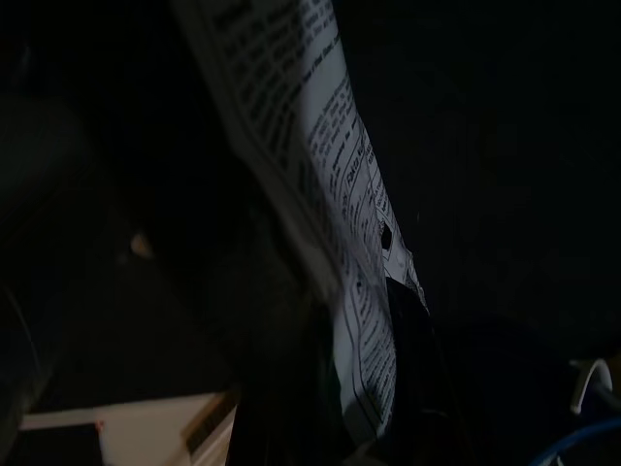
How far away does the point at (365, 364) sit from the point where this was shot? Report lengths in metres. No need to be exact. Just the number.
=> 0.07
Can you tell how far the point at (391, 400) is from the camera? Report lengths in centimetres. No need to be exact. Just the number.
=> 7
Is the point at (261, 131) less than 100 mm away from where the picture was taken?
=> Yes.
